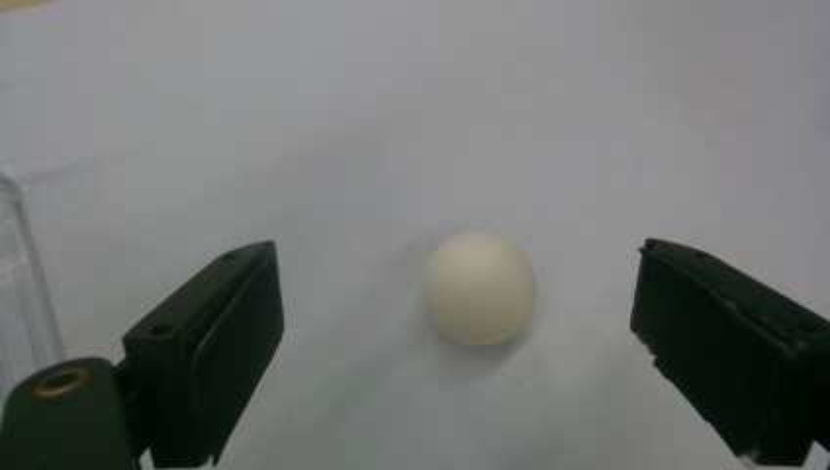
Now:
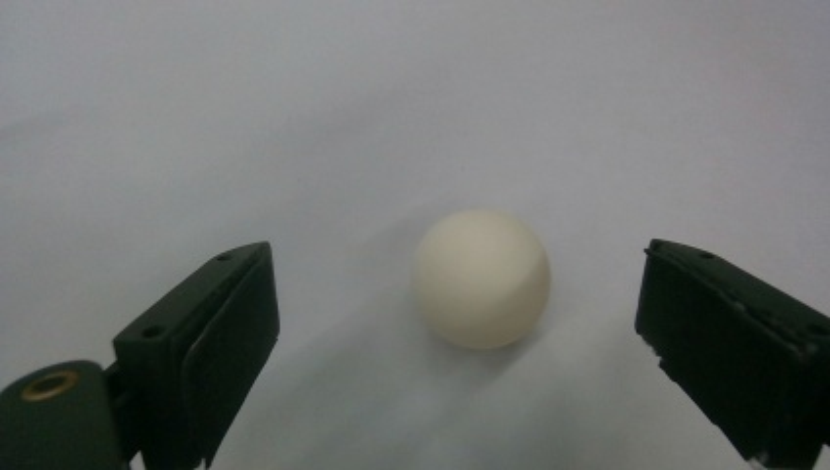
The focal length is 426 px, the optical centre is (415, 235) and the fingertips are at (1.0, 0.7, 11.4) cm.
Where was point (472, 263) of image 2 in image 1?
[472, 274]
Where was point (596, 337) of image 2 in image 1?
[581, 339]
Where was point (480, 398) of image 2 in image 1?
[479, 391]
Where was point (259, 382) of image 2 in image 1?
[267, 382]
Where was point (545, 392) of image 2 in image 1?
[537, 385]
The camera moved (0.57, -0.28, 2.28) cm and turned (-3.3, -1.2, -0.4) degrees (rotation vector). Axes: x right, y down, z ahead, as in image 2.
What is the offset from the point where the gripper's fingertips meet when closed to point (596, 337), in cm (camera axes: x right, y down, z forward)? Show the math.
Match in image 1: (581, 339)
Lens distortion: small
Without the rotation = (581, 339) rotated by (3.3, 1.2, 0.4) degrees = (589, 315)
Shift in y = 315 - 337 = -22 px
Pixels from centre = 315 - 235 = 80 px
Depth = (focal length * move down - pixels from centre * move ahead) / shift = (426 * (-0.28) - 80 * 2.28) / (-22) = (-119.28 - 182.4) / (-22) = -301.68 / (-22) = 13.7 cm
Right of the camera = (x - centre x) * depth / focal length = (596 - 415) * 13.7 / 426 = 5.8 cm
Down from the camera = (y - centre y) * depth / focal length = (337 - 235) * 13.7 / 426 = 3.3 cm
Offset = (right, down, depth) - fingertips = (5.8, 3.3, 13.7) - (1.0, 0.7, 11.4) = (4.8, 2.6, 2.3) cm
Between the fingers? no
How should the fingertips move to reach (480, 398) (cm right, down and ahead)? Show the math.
Match in image 1: (479, 391)
Lens distortion: small
Without the rotation = (479, 391) rotated by (3.3, 1.2, 0.4) degrees = (486, 365)
Shift in y = 365 - 398 = -33 px
Pixels from centre = 365 - 235 = 130 px
Depth = (focal length * move down - pixels from centre * move ahead) / shift = (426 * (-0.28) - 130 * 2.28) / (-33) = (-119.28 - 296.4) / (-33) = -415.68 / (-33) = 12.6 cm
Right of the camera = (x - centre x) * depth / focal length = (480 - 415) * 12.6 / 426 = 1.9 cm
Down from the camera = (y - centre y) * depth / focal length = (398 - 235) * 12.6 / 426 = 4.8 cm
Offset = (right, down, depth) - fingertips = (1.9, 4.8, 12.6) - (1.0, 0.7, 11.4) = (0.9, 4.1, 1.2) cm
Between the fingers? no
